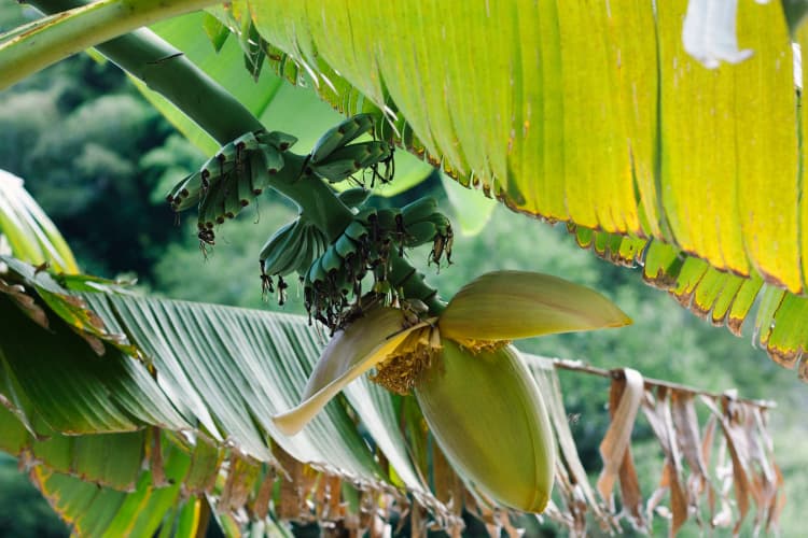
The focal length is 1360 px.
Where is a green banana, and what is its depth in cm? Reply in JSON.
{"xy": [351, 160], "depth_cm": 141.3}
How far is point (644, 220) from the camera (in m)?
1.156
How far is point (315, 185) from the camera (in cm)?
139.5
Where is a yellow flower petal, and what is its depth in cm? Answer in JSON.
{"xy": [525, 308], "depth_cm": 131.6}
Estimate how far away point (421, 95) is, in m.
1.194
